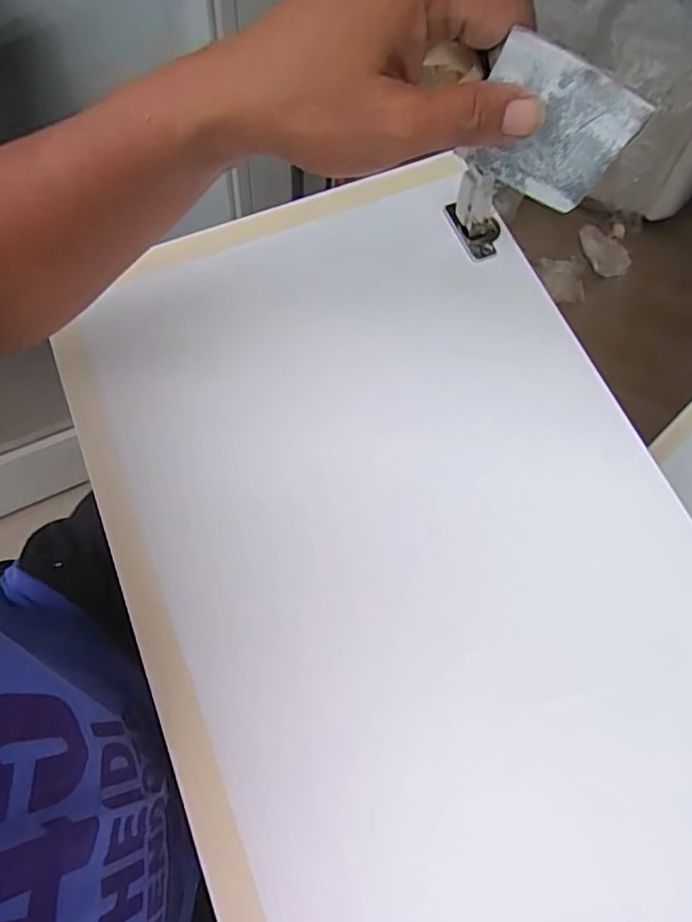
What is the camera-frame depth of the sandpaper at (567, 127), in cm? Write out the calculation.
Edge pixels: (497, 51), (642, 130)
Real span across the line of sight: about 7.1 cm
Apparent span = sqrt((642 - 497)^2 + (130 - 51)^2) = 165 px
Focal length: about 540 px
Distance from the camera = focal length * real span / apparent span = 540 * 7.1 / 165 = 23.2 cm
